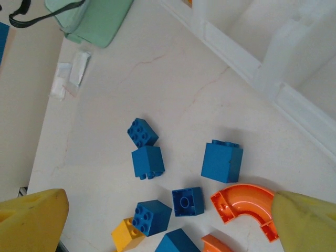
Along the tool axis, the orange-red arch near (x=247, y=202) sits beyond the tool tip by 0.087 m.
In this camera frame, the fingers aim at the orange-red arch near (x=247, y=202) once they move down.
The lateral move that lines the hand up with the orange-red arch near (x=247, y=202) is 0.082 m right.
